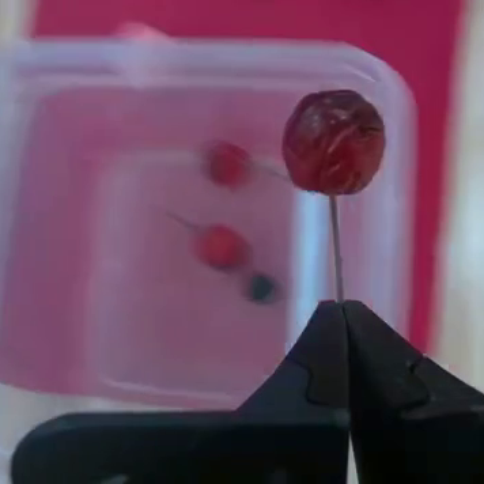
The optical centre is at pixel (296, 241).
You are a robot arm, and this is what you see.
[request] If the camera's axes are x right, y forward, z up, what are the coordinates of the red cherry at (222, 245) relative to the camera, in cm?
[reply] (-3.7, 21.6, -0.2)
